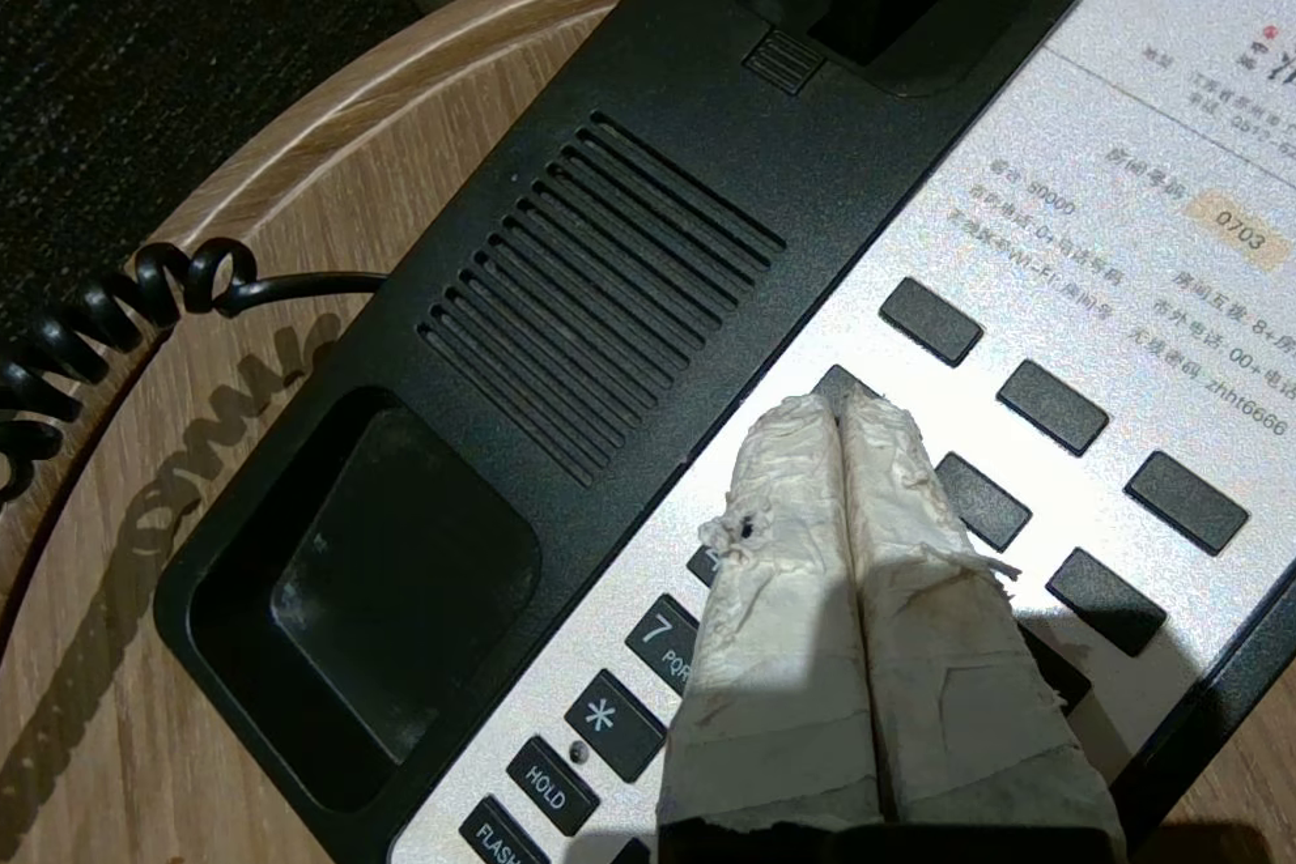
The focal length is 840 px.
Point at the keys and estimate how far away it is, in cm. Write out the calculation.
Pixel: (1054, 404)
Endpoints: (1011, 375), (1096, 438)
Apparent span = √((1096 - 1011)² + (438 - 375)²) = 106 px
Actual span ≈ 1.5 cm
Depth = focal length × actual span / apparent span = 840 × 1.5 / 106 = 11.9 cm
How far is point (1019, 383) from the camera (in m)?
0.124
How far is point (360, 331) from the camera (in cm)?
15.6
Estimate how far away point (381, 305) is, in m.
0.156
